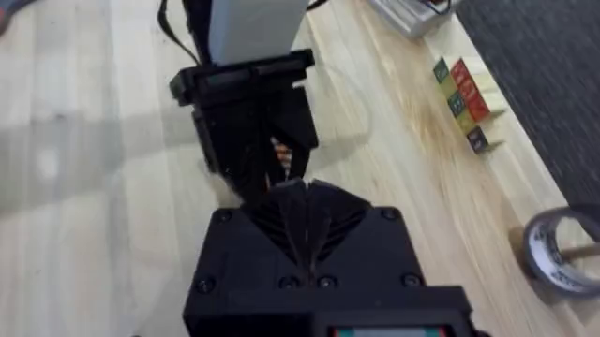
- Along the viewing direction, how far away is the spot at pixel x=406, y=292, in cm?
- 10.2 cm
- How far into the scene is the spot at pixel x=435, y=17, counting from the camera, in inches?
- 21.0 in
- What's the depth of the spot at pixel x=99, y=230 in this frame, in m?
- 0.347 m
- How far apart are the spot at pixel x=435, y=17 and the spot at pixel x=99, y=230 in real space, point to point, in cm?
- 54.0 cm
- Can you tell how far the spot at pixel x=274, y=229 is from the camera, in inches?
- 5.5 in
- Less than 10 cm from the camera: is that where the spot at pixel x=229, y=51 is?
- No
